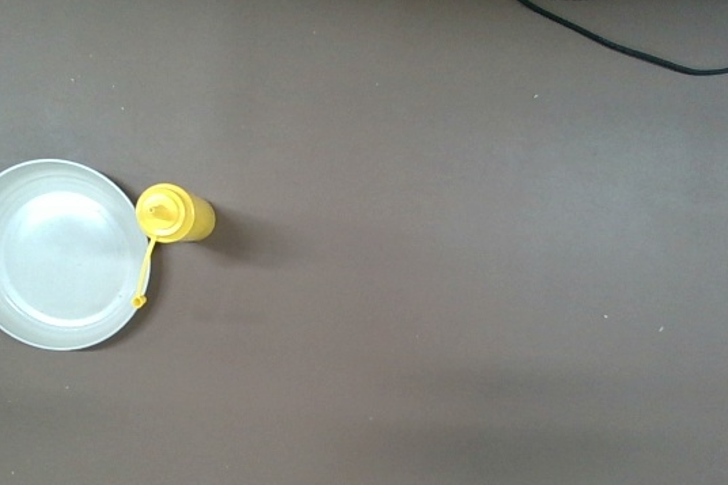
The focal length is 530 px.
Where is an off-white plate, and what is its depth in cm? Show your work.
Pixel: (53, 242)
Edges: (35, 345), (67, 162)
Size in pixels = √((67 - 35)² + (345 - 162)²) = 186 px
Actual size ≈ 19.6 cm
Distance from the camera = focal length × actual size / size in pixels = 530 × 19.6 / 186 = 55.8 cm
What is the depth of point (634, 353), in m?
0.576
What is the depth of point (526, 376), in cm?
58.0
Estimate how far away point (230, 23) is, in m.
0.531
